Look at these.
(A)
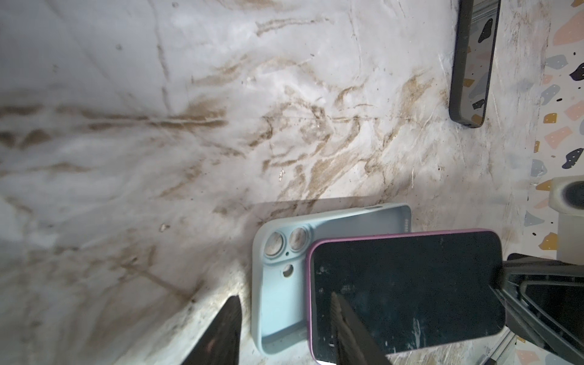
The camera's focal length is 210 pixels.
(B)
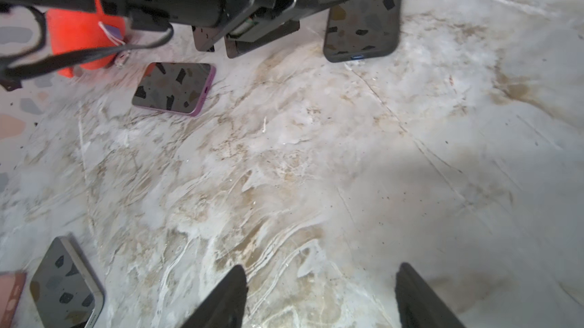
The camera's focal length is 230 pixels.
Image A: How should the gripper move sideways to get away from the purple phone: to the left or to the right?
Left
